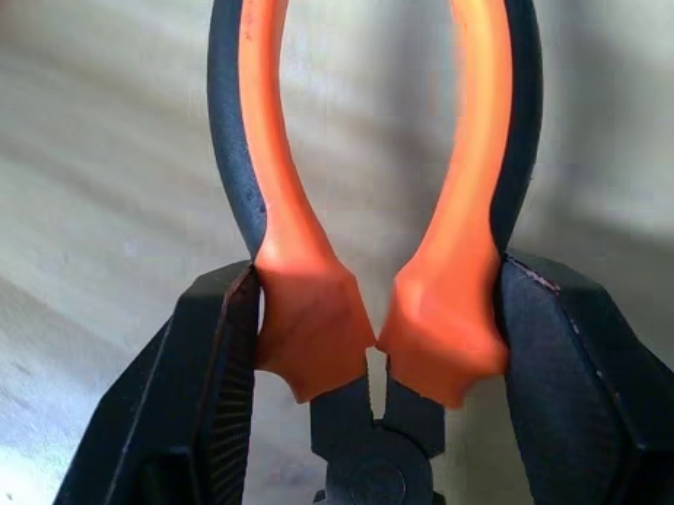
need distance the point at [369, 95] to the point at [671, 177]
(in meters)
approx 0.07 m
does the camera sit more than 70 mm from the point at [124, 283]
Yes.
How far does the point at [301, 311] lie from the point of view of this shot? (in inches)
That's 3 in.
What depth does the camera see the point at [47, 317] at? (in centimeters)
About 15 cm.
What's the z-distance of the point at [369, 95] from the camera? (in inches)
I'd say 6 in.
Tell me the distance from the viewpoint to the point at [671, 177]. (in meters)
Its depth is about 0.13 m.
